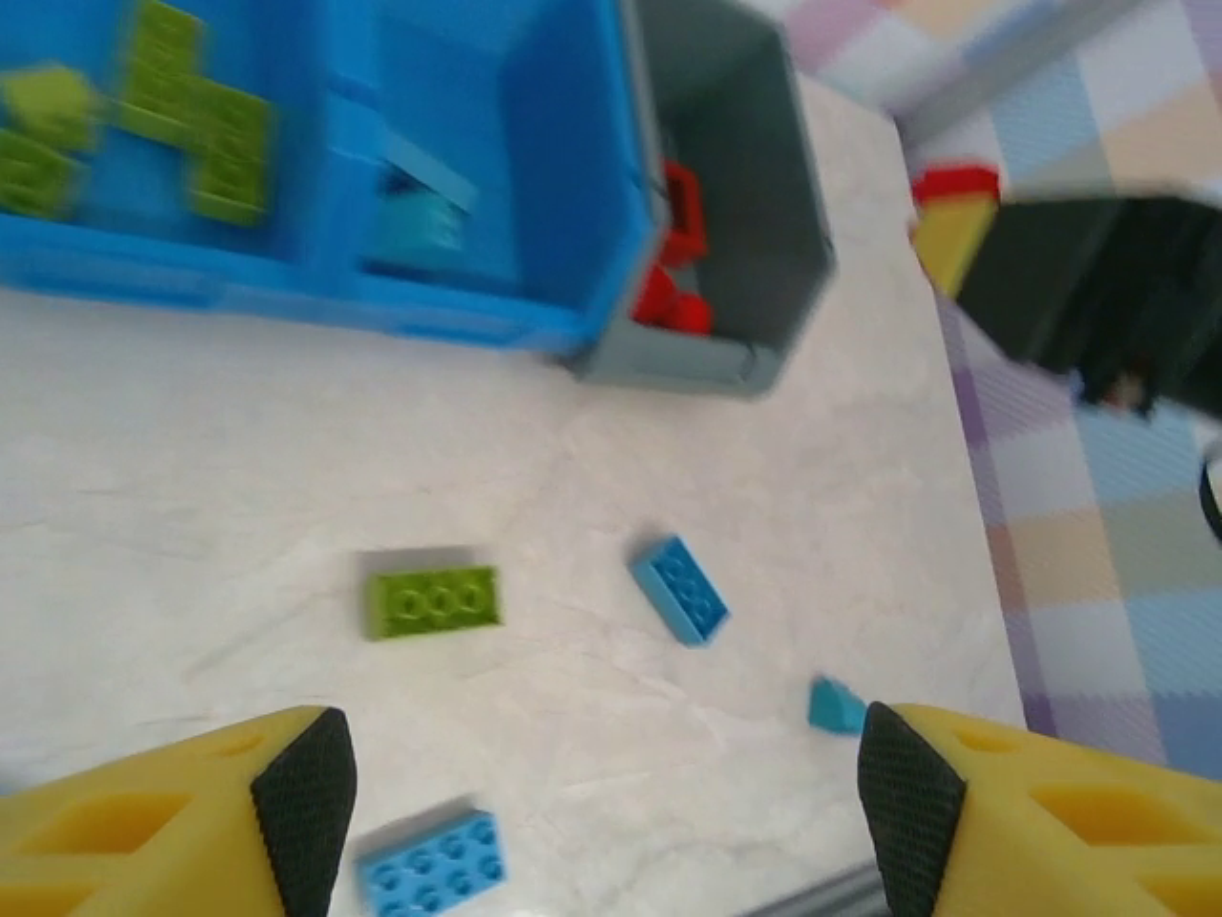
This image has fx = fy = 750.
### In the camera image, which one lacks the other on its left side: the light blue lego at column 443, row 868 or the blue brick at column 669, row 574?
the light blue lego

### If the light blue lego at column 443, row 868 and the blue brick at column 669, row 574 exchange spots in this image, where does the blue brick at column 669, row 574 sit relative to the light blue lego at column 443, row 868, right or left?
left

